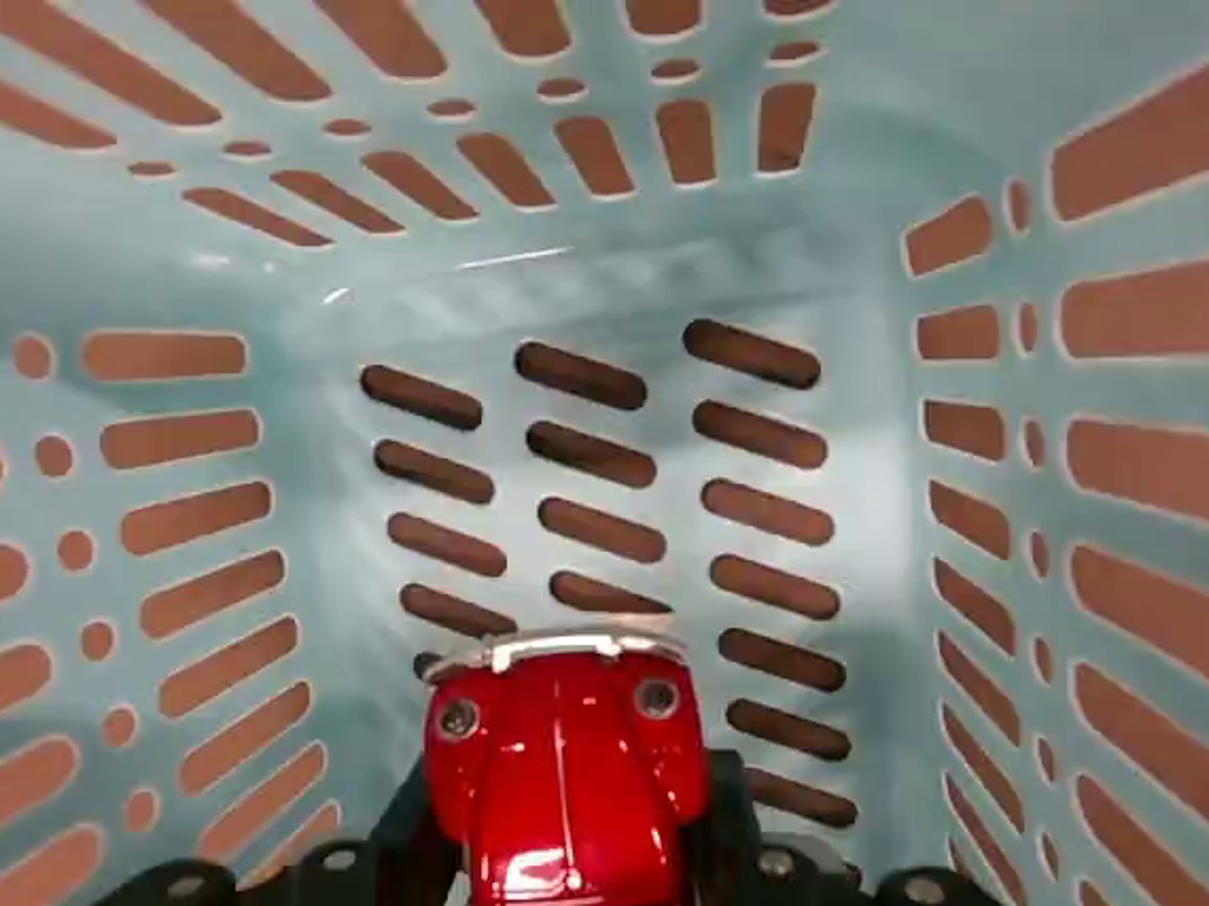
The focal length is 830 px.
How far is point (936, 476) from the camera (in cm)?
20.0
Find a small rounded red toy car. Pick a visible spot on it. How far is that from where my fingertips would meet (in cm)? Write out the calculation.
Where the fingertips would meet: at (585, 788), depth ≈ 15.6 cm
Small rounded red toy car: at (563, 737), depth ≈ 12.3 cm
Forward = object depth - fingertip depth = 12.3 - 15.6 = -3.3 cm
Right of the fingertips ≈ -0.2 cm
Down from the fingertips ≈ -1.8 cm
Distance = sqrt(forward^2 + right^2 + down^2) = sqrt((-3.3)^2 + (-0.2)^2 + (-1.8)^2) = 3.8 cm
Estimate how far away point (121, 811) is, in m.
0.17
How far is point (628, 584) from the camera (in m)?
0.24
